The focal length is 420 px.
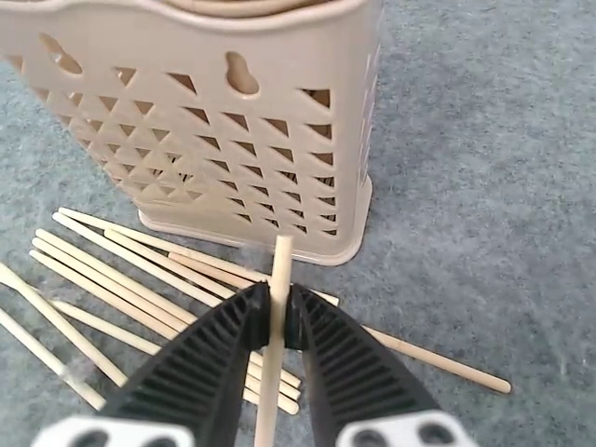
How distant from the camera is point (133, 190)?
23.1 centimetres

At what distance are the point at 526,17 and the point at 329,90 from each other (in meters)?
0.287

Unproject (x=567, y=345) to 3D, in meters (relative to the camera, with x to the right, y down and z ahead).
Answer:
(0.133, 0.062, 0.206)

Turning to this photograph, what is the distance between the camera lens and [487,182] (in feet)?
0.841

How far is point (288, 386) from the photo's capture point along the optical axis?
8.11 inches

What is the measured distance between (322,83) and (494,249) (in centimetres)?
16.0

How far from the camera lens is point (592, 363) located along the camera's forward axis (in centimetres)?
20.0

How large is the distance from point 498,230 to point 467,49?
15.5cm

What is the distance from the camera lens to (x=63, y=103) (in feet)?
0.565

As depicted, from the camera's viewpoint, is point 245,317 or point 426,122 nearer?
point 245,317

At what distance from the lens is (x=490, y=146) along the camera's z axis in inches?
10.60

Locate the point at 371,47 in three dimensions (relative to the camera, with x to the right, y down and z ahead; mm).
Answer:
(23, -52, 128)

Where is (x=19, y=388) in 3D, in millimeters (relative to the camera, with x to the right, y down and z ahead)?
(-148, 91, 227)

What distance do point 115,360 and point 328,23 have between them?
20.3 centimetres

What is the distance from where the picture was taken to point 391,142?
280 mm

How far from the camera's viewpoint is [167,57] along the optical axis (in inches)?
5.20

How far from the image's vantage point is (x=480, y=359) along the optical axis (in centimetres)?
20.8

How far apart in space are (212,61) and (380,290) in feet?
0.497

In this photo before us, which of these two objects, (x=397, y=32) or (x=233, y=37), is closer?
(x=233, y=37)

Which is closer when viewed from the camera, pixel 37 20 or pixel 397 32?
pixel 37 20

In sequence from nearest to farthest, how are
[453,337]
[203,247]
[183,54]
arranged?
[183,54], [453,337], [203,247]

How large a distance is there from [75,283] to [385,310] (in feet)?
0.593

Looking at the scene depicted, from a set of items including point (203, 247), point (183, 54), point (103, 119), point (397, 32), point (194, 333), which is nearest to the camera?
point (194, 333)
